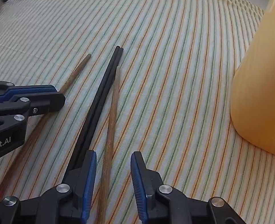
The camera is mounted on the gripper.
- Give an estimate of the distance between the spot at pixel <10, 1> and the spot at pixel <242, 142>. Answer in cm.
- approx. 47.0 cm
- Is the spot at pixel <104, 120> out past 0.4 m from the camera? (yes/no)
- no
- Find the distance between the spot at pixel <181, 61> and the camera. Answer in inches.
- approx. 7.1 in
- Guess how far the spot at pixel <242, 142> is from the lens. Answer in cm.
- approx. 14.7 cm
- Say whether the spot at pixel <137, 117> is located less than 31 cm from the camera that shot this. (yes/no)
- yes
